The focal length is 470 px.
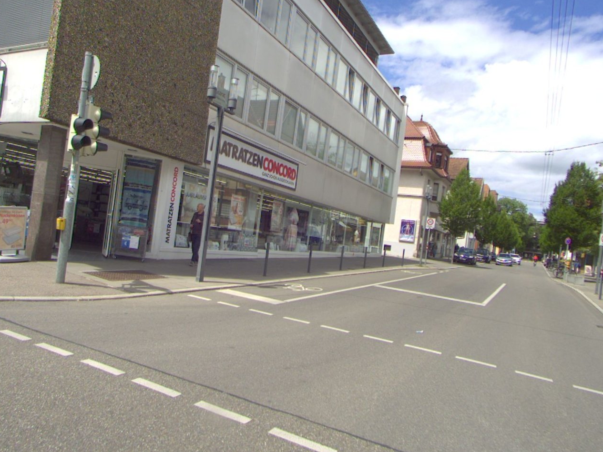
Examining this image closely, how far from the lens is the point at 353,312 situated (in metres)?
9.59

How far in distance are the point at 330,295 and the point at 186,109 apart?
20.0 ft

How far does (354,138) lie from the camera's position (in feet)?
82.0

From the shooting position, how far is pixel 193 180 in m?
15.6

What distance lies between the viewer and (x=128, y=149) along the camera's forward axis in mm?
12012

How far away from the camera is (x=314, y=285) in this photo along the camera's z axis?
13264 millimetres

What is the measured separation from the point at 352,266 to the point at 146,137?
12337 millimetres

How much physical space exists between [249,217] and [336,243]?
12.3 metres

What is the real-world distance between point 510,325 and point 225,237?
896cm

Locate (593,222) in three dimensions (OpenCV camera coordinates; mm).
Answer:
(21592, -277, 37416)

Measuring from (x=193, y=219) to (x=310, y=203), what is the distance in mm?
11352

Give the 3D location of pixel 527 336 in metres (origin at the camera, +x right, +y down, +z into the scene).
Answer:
(4.40, 2.10, 9.74)

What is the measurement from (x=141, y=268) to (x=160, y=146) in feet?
9.94

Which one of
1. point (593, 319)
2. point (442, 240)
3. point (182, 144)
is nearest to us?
point (182, 144)

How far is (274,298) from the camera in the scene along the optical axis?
32.7 ft

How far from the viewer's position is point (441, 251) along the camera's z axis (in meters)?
51.8

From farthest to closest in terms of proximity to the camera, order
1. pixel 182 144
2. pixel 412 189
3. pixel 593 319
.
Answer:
pixel 412 189
pixel 593 319
pixel 182 144

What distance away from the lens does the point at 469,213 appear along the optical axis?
131 feet

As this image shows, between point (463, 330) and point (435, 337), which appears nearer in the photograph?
point (435, 337)

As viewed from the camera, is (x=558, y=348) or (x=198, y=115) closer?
(x=558, y=348)

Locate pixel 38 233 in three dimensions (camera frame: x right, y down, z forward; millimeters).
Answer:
(-5687, 148, 9664)

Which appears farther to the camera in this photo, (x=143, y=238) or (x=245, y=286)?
(x=143, y=238)

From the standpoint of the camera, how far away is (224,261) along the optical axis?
49.8 ft
